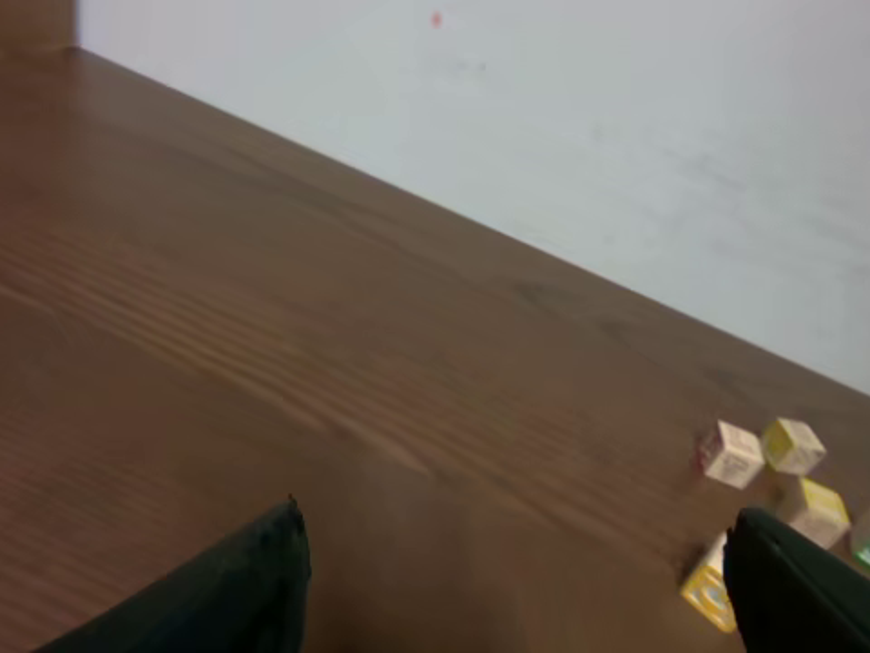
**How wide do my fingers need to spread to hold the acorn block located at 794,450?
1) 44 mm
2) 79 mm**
1) 44 mm

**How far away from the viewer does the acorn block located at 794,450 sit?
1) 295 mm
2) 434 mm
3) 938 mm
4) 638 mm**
2) 434 mm

